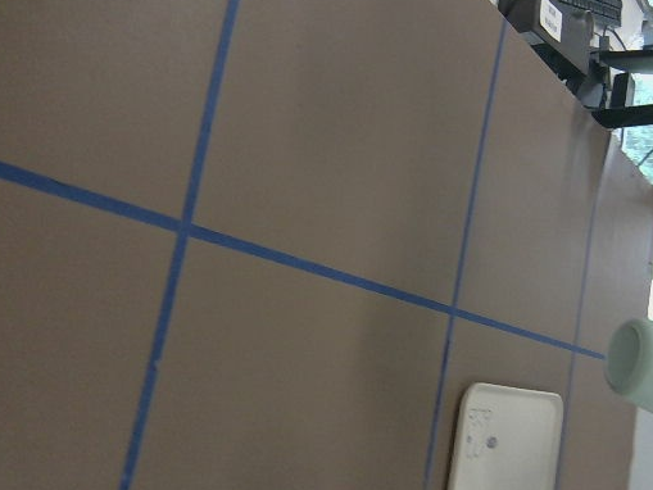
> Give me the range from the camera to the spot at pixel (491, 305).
Approximately 31.6in.
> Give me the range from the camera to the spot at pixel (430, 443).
Approximately 28.3in.
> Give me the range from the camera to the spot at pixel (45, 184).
Approximately 15.5in.
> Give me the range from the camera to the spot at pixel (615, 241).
Approximately 44.3in.
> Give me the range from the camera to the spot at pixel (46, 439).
Approximately 15.8in.
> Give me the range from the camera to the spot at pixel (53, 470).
Approximately 15.9in.
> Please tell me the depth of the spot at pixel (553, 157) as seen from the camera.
Looks like 36.1in.
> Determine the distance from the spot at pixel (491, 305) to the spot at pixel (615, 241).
My estimate is 18.5in.
